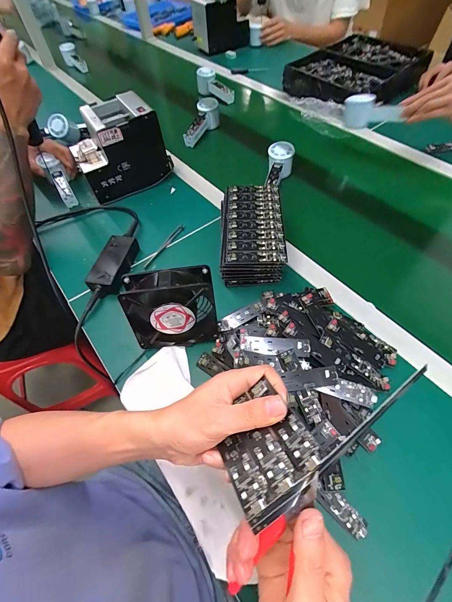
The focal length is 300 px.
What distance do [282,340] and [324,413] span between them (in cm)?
10.3

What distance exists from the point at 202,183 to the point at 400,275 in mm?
563

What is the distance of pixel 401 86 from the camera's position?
0.851 metres

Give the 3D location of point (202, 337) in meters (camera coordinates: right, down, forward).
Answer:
(-0.036, 0.056, 0.451)

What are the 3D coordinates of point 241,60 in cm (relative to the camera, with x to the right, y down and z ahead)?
(6.2, -95.2, 117.0)

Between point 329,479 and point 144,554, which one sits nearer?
point 329,479

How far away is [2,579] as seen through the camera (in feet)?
0.745

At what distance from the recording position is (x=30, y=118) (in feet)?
1.981

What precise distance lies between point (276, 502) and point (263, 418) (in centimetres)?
5.8

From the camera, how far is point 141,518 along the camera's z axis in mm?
444

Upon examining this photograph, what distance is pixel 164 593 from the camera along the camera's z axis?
35.4 centimetres

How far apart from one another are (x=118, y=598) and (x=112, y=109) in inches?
33.35

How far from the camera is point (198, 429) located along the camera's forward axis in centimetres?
25.2

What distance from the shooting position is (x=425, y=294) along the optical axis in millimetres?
750

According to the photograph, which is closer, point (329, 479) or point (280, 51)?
point (329, 479)

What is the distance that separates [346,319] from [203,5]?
4.065 feet

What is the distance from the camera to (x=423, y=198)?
921mm

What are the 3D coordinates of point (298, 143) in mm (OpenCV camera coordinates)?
(225, -490, 917)

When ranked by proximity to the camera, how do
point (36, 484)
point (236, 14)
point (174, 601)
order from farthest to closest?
point (236, 14)
point (174, 601)
point (36, 484)

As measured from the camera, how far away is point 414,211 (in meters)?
0.956

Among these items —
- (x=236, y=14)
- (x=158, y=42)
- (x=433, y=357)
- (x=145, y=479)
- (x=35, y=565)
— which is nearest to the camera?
(x=35, y=565)

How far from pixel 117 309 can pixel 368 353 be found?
1.303 feet

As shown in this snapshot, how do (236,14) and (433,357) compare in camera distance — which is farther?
(236,14)
